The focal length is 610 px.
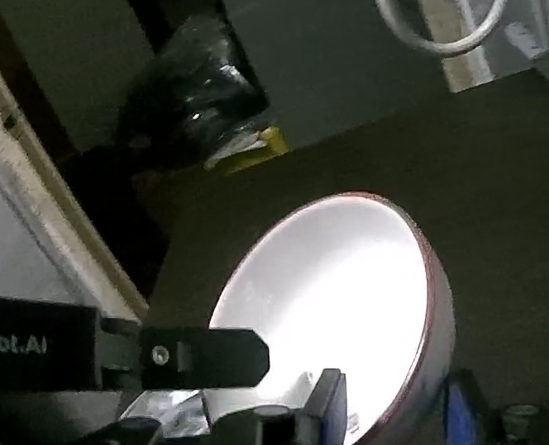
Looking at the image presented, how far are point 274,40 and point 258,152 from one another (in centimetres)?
65.7

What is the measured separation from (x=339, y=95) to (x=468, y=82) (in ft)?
1.436

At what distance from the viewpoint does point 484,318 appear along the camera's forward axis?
0.348m

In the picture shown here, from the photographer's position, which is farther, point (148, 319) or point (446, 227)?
point (148, 319)

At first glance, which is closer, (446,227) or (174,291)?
(446,227)

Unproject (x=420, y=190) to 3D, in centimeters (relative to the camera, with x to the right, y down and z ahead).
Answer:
(12.0, -2.7, 49.6)

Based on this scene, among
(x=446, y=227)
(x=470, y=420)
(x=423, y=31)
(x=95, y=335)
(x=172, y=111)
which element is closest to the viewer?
(x=470, y=420)

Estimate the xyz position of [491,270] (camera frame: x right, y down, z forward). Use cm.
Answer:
(13.9, 3.1, 37.9)

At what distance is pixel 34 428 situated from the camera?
4.330ft

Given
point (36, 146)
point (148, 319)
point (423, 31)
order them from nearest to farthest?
point (148, 319) < point (36, 146) < point (423, 31)

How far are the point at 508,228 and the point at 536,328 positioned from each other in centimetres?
10.1

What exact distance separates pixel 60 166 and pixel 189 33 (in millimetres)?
949

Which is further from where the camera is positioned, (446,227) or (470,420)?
(446,227)

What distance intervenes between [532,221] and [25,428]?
1300 mm

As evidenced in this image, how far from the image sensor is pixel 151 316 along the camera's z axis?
0.529m

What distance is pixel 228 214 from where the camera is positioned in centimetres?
62.1

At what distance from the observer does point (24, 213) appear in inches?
41.13

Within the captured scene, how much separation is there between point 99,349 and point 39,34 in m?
1.928

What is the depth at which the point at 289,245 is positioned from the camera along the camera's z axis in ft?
0.625

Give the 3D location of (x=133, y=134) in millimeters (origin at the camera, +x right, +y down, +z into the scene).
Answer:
(-455, -276, 1918)

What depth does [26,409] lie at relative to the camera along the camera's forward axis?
4.247 feet

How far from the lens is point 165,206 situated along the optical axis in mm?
1999

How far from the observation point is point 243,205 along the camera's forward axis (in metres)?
0.620
